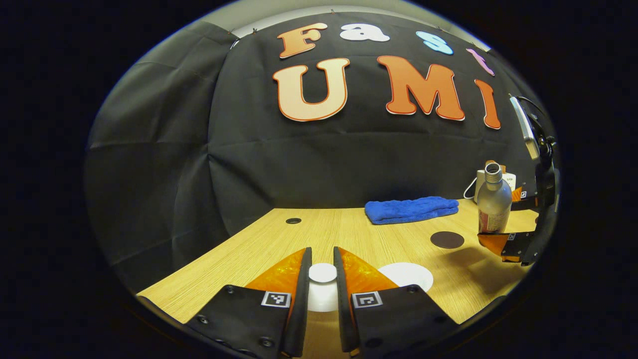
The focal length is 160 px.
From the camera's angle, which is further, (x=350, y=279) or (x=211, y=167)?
(x=211, y=167)

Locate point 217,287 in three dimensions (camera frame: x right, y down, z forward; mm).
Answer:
(-177, 208, 174)

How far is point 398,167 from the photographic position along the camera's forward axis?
0.560 m

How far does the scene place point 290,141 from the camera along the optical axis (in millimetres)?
612

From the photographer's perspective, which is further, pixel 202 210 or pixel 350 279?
pixel 202 210

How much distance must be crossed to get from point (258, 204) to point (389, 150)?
2.008 ft

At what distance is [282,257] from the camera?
0.319m

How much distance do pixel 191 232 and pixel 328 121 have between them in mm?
718

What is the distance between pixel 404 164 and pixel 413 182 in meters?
0.093

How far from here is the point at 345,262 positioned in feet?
0.367

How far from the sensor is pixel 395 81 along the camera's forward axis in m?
0.438

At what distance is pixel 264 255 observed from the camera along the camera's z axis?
32.2 centimetres

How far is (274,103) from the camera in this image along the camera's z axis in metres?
0.580

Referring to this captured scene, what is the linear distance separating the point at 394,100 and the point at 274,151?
20.95 inches

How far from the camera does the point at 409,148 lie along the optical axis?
521 mm

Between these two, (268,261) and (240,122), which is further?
(240,122)

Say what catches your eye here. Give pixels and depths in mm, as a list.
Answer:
- lid (322, 273): 99 mm

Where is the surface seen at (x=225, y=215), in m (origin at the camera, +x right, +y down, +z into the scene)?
(-0.437, 0.171, 0.642)
